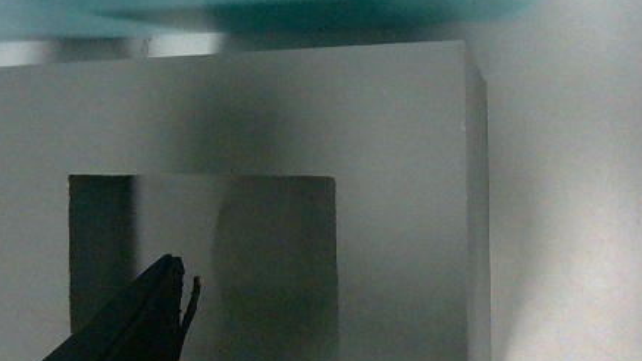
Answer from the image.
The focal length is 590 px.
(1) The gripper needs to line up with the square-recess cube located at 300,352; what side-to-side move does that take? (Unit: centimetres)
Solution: Left by 1.7 centimetres
